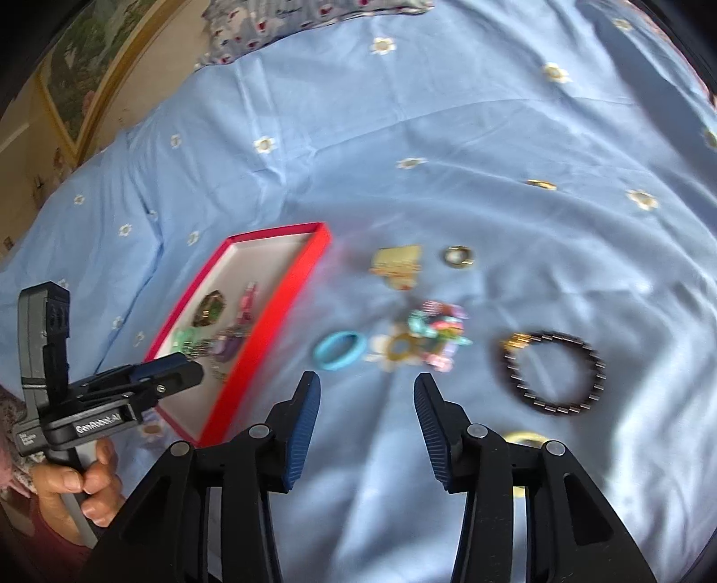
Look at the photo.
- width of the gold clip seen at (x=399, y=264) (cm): 4
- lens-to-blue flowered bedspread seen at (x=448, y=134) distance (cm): 36
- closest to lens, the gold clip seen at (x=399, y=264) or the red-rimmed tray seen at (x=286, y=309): gold clip
